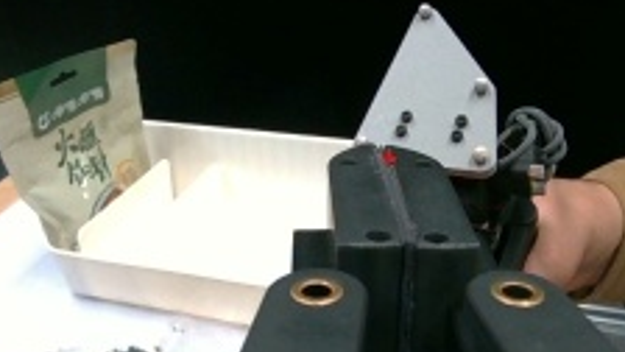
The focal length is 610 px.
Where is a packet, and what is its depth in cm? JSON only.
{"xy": [59, 113], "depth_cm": 43.4}
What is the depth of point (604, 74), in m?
0.903
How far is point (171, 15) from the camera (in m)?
1.136
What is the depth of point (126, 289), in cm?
44.3
